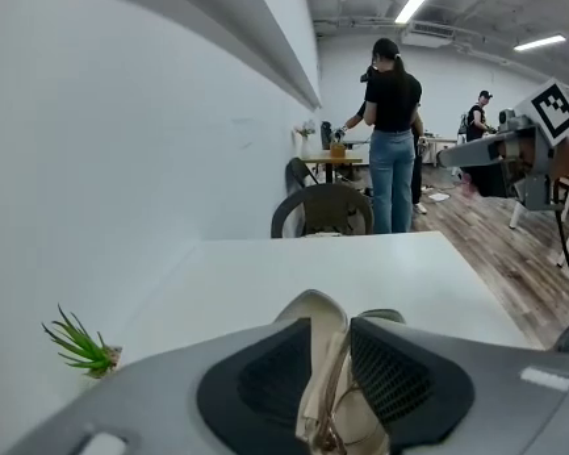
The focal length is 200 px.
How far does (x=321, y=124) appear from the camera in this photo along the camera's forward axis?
13.616ft

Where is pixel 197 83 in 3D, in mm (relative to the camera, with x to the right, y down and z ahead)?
(-266, -401, 488)

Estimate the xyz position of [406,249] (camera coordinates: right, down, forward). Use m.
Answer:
(0.247, 0.047, 0.352)

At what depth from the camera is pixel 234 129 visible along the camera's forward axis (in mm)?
722

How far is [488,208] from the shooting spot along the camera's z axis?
1.736 metres

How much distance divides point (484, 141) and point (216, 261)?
0.516m

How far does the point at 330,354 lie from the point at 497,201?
11.238 feet

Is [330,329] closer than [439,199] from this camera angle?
Yes

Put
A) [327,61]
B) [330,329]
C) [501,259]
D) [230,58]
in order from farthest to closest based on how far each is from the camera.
[327,61], [501,259], [230,58], [330,329]

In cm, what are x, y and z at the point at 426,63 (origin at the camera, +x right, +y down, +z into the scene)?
(311.5, -394.5, 303.0)

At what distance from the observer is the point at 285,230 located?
1296 mm

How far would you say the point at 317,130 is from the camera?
3.590 meters

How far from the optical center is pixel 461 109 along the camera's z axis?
3.172 metres

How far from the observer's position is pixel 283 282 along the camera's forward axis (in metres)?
0.350

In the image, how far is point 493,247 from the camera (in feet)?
3.831

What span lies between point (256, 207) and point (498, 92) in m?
6.651

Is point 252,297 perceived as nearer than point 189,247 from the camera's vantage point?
Yes

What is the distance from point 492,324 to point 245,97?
104.9 centimetres

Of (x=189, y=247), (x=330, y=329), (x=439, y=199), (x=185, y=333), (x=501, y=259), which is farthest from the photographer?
(x=439, y=199)

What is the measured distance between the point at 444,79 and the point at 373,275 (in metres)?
5.788

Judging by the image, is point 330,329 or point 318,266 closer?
point 330,329

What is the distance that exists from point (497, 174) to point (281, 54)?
52.08 inches

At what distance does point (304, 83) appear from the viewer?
1774 mm
